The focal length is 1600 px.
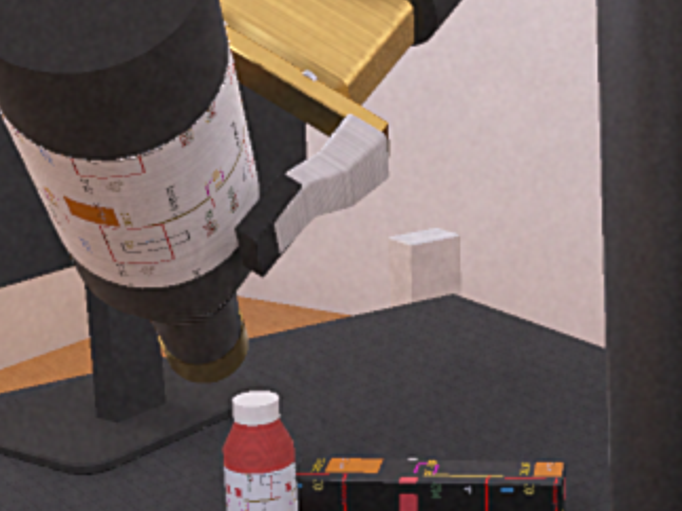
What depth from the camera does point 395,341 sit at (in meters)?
1.541

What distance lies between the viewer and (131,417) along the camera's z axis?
134.1 centimetres

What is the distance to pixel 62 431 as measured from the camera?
1.316 meters

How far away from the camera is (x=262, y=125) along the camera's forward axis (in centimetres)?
146.4

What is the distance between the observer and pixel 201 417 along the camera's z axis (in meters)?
1.332

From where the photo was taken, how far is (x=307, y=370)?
1467 millimetres

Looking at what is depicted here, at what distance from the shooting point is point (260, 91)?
19.69 inches

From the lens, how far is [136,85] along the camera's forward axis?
1.219ft

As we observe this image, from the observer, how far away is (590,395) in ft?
4.464
